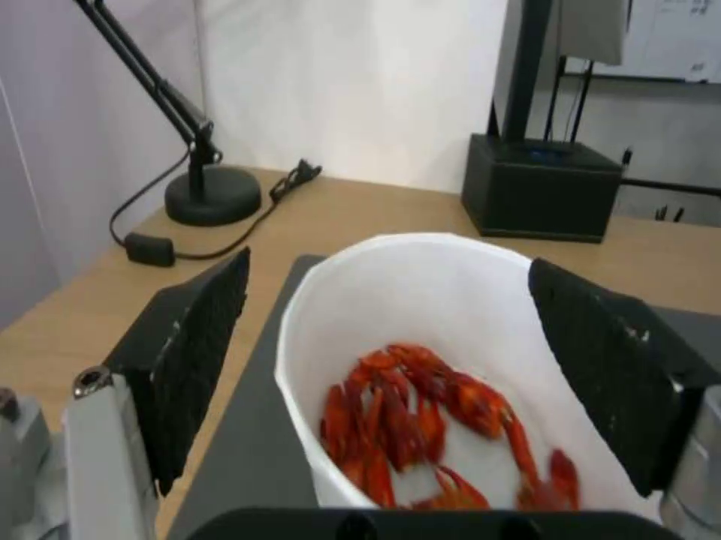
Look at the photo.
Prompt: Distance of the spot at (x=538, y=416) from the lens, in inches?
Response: The spot at (x=538, y=416) sits about 11.0 inches away.

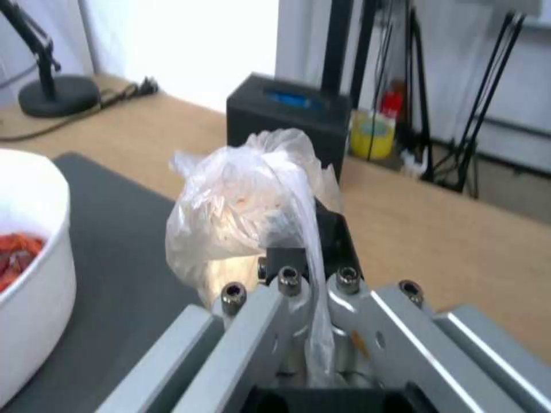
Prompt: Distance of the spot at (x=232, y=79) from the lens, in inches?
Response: The spot at (x=232, y=79) sits about 24.4 inches away.

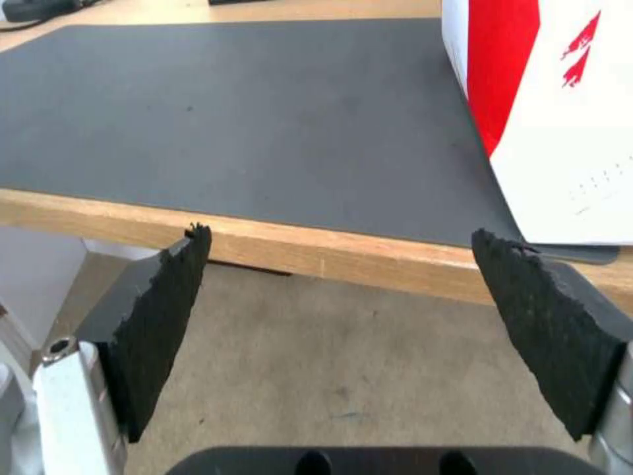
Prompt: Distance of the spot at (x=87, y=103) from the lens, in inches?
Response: The spot at (x=87, y=103) sits about 16.5 inches away.

